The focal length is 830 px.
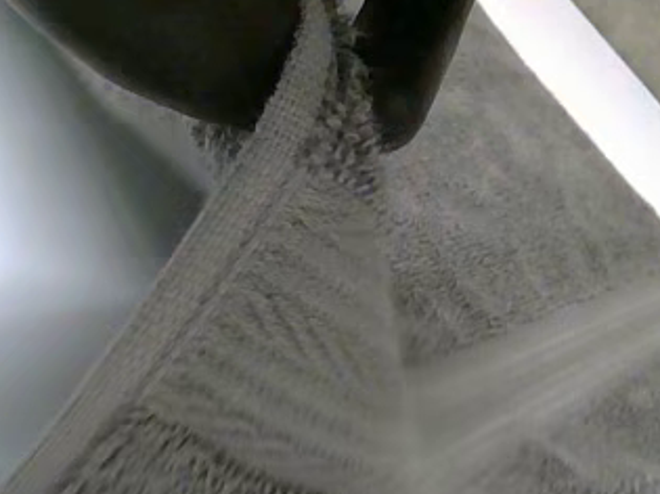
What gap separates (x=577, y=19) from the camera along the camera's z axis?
0.665 meters

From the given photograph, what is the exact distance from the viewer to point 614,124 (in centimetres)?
56.1

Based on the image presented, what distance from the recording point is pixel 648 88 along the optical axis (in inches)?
25.86

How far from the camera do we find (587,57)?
618mm

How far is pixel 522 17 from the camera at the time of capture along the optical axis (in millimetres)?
590
